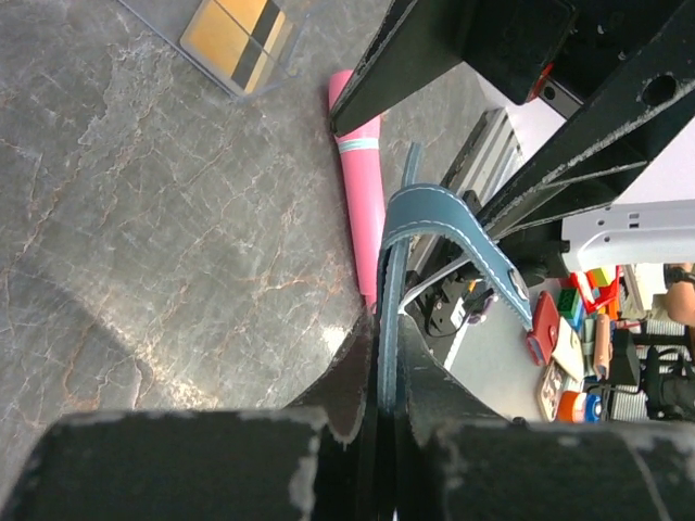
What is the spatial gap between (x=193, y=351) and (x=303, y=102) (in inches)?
8.98

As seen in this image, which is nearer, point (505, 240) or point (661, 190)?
point (505, 240)

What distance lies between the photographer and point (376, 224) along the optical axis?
43.3 cm

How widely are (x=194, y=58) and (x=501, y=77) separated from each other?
22.7 cm

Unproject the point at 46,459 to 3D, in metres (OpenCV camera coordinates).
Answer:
(-0.020, 0.013, 0.033)

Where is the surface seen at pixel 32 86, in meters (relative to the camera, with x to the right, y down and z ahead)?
(-0.170, -0.094, 0.271)

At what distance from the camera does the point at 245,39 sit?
36.1 centimetres

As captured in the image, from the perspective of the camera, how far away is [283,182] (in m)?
0.396

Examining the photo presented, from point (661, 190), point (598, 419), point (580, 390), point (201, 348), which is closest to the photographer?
point (201, 348)

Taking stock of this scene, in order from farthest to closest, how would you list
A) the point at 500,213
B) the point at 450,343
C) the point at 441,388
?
1. the point at 450,343
2. the point at 500,213
3. the point at 441,388

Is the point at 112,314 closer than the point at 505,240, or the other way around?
the point at 112,314

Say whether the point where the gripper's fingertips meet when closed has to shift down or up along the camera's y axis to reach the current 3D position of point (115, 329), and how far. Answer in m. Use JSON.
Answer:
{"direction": "down", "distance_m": 0.022}

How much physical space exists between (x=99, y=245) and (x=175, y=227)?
4.9 cm

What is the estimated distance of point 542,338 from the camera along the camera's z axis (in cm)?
73.8

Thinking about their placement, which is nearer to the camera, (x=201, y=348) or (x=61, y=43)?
(x=61, y=43)

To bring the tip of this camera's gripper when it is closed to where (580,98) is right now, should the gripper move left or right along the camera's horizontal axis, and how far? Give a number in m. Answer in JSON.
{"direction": "right", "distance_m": 0.086}

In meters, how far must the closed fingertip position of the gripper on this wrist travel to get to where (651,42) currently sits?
0.112

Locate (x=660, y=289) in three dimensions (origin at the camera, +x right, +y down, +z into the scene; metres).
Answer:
(0.951, 0.088, 1.333)

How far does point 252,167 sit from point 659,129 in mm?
287

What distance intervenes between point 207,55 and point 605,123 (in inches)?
11.34

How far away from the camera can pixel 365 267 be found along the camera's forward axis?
434 mm

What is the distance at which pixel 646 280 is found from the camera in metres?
1.316

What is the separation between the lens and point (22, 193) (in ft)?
0.868

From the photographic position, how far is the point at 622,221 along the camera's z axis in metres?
0.427

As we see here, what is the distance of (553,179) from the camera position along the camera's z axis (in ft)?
0.493

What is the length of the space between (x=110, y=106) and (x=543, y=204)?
0.856ft

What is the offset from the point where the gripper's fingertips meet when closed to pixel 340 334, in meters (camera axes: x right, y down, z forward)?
(-0.018, 0.049, 0.281)
